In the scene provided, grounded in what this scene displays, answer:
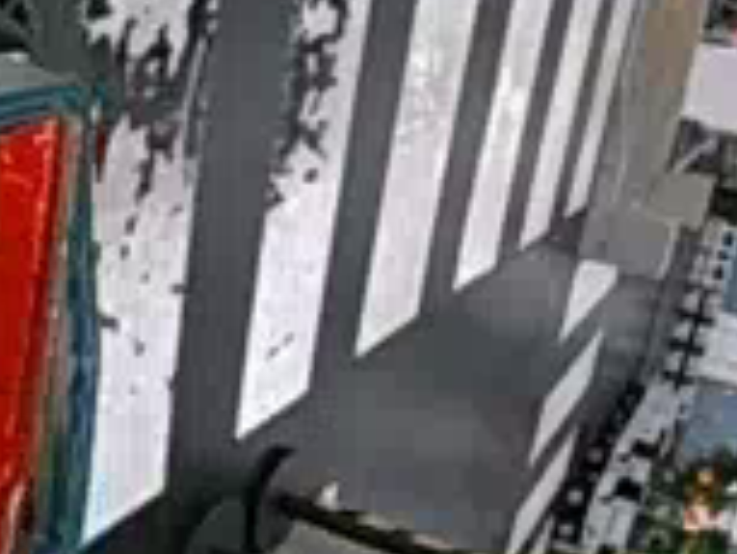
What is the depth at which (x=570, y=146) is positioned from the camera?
5479mm

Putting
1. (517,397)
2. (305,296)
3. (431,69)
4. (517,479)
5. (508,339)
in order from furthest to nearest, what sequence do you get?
(517,479) > (517,397) > (508,339) > (431,69) > (305,296)

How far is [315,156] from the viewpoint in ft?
8.879

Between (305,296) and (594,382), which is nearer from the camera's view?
(305,296)

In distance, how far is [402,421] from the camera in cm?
407.2

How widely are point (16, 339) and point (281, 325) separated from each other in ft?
8.280

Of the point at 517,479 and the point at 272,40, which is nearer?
the point at 272,40

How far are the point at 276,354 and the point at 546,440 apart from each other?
5.242 m

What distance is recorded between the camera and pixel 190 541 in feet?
8.499

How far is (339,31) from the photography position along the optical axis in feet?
8.620

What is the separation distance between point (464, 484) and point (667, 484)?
19.810 feet

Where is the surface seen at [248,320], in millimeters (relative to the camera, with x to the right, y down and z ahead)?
(-295, 111, 2617)

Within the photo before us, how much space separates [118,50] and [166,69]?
6.02 inches

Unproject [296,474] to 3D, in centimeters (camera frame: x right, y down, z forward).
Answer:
(-21.8, 60.9, 319.1)

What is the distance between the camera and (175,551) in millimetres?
2591

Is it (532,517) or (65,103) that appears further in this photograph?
(532,517)

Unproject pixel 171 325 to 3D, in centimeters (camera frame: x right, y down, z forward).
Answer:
(-42.3, 10.7, 228.1)

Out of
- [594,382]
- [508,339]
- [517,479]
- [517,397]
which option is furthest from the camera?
[594,382]

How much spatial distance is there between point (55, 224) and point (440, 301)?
12.608ft

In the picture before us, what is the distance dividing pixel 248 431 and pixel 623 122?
4.366 m

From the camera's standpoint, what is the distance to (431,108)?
3.376m

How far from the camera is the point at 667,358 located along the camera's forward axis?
15200 mm

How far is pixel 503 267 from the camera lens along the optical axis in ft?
16.101
